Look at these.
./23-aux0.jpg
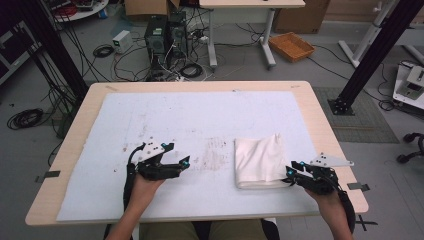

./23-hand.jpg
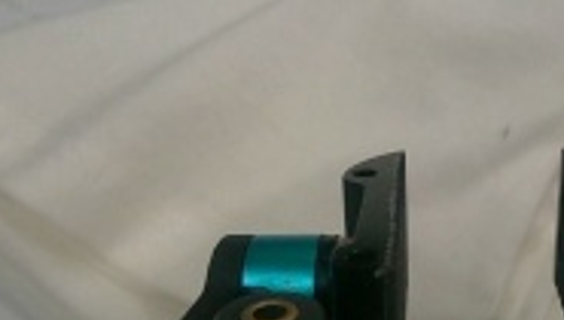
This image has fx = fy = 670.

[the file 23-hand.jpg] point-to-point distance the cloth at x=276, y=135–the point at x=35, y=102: 57 millimeters
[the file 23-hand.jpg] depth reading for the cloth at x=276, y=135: 156 millimeters
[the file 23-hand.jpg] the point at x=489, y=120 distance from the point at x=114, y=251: 90 millimeters
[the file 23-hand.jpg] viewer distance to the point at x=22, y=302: 172 millimeters
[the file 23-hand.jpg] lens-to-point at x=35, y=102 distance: 170 millimeters
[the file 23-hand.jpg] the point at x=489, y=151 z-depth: 154 millimeters
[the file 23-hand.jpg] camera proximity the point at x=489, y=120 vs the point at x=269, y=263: the point at x=269, y=263
